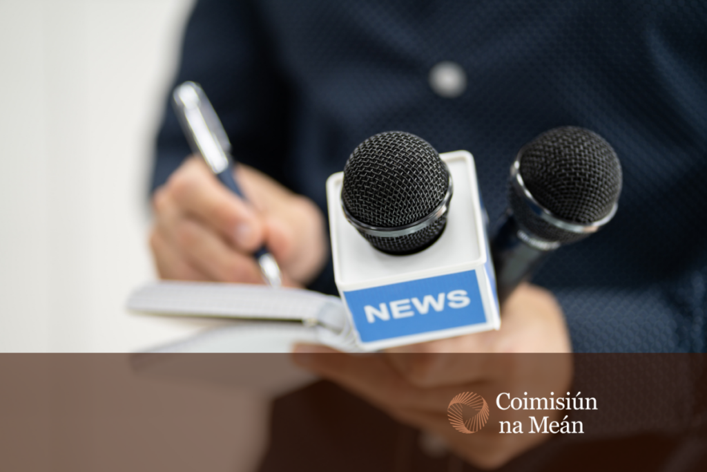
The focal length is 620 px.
Between the point at (x=480, y=347) and the pen seen at (x=215, y=154), the nearer to the camera turns out to be the point at (x=480, y=347).
Of the point at (x=431, y=193) and the point at (x=290, y=402), the one farther from the camera is the point at (x=290, y=402).
As far as I can tell, the blue news label seen at (x=415, y=305) is 24 centimetres from the camera.
The depth of the point at (x=627, y=241) is 39 centimetres.
The pen seen at (x=215, y=154) and the blue news label seen at (x=415, y=305) sit about 21 centimetres from each other.
distance from the point at (x=627, y=241) to the point at (x=290, y=402) is roughly 28 centimetres
